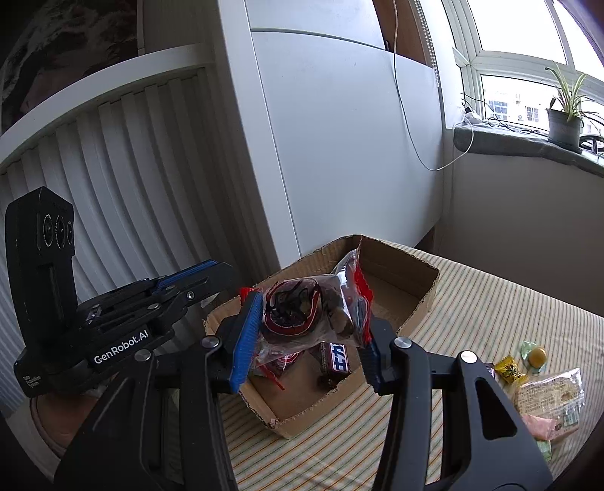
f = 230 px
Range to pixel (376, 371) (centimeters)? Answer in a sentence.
I'd say 6.5 centimeters.
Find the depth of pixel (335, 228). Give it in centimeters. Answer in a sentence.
Its depth is about 37.6 centimeters.
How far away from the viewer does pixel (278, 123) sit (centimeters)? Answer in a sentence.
Its depth is about 25.6 centimeters.
